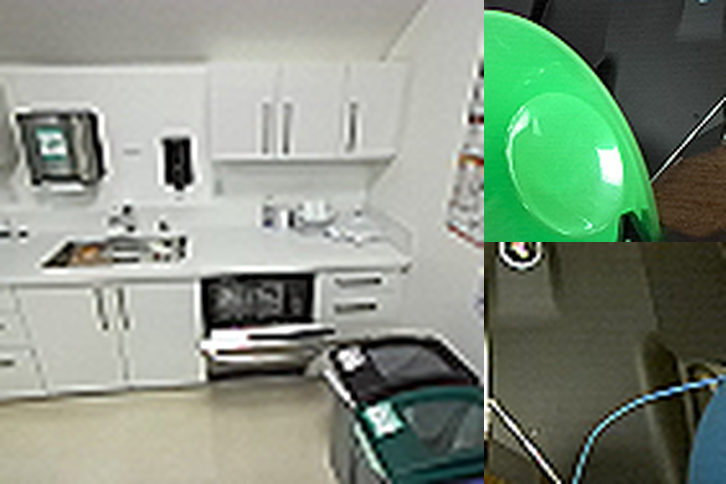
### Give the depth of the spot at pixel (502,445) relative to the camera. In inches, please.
16.5

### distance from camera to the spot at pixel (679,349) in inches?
20.5

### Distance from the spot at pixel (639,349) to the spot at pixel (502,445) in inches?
7.8

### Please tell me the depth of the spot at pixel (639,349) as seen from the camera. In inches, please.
18.3

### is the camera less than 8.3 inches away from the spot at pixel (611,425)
no

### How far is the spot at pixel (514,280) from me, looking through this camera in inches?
18.2

